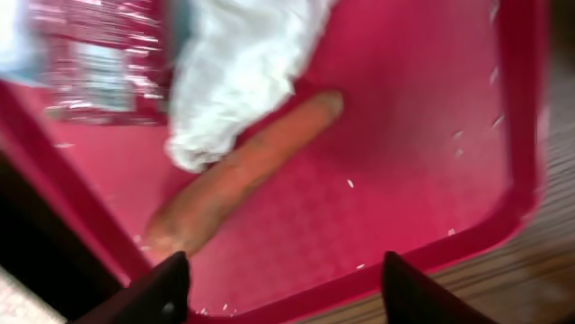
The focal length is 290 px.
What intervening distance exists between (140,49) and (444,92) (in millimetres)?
166

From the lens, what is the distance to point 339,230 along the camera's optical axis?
214 mm

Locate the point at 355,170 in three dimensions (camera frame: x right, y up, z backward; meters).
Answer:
(0.045, -0.005, -0.194)

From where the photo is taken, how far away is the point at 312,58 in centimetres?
16.2

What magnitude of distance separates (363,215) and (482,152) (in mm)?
91

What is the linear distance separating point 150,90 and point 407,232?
196mm

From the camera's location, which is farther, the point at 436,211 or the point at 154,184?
the point at 436,211

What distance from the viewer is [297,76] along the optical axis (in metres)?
0.166

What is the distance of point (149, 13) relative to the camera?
4.50 inches

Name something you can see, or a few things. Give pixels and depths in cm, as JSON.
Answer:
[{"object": "carrot", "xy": [243, 171], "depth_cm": 16.1}, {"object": "red wrapper", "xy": [99, 62], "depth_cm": 12.0}, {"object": "crumpled tissue", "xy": [243, 73], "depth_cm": 14.2}]

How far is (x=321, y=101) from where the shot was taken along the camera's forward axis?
0.166 meters

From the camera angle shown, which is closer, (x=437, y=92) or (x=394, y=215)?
(x=437, y=92)

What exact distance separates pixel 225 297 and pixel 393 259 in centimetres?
18.6

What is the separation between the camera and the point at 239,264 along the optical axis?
220 millimetres

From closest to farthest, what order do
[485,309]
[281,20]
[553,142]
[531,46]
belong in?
[281,20], [531,46], [553,142], [485,309]

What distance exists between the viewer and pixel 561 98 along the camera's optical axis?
187 mm

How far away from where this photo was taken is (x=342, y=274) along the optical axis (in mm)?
232

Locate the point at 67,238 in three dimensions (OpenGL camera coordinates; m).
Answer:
(-0.150, -0.051, -0.196)
